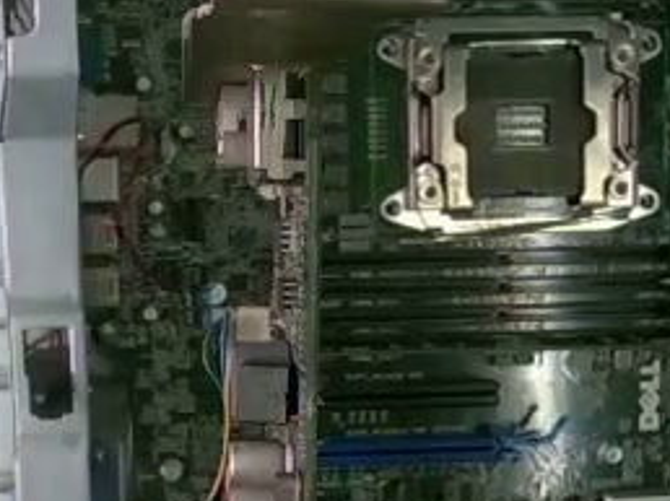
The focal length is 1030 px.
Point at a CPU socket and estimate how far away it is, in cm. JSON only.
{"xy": [523, 105], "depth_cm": 36.2}
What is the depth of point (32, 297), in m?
0.218
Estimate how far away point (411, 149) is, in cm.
36.1
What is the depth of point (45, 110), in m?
0.220
